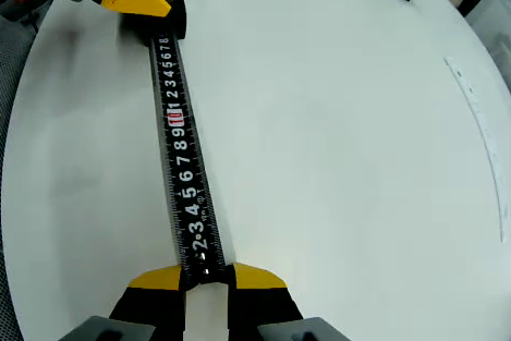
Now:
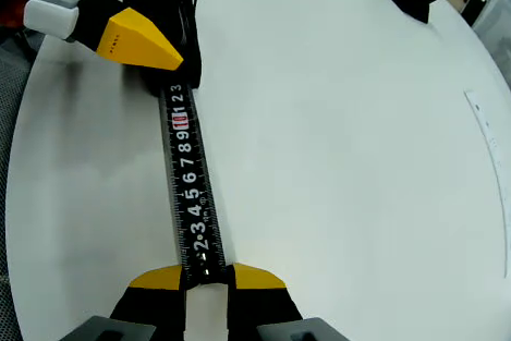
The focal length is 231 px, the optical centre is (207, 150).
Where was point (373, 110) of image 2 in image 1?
[347, 66]
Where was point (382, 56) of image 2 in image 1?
[360, 25]
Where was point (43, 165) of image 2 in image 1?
[40, 115]
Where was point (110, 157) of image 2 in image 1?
[103, 102]
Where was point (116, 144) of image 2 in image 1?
[108, 91]
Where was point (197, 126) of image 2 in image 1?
[180, 67]
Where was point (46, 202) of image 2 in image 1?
[40, 147]
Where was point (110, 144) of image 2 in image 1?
[103, 91]
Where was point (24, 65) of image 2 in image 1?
[27, 38]
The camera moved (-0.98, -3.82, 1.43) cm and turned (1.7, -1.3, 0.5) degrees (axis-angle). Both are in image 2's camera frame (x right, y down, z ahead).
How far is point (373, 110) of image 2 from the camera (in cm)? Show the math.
Match in image 1: (347, 66)
Lens distortion: too large to triangulate
Estimated depth ~ 15.7 cm
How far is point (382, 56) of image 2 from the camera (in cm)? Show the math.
Match in image 1: (360, 25)
Lens distortion: too large to triangulate
Estimated depth ~ 18.0 cm
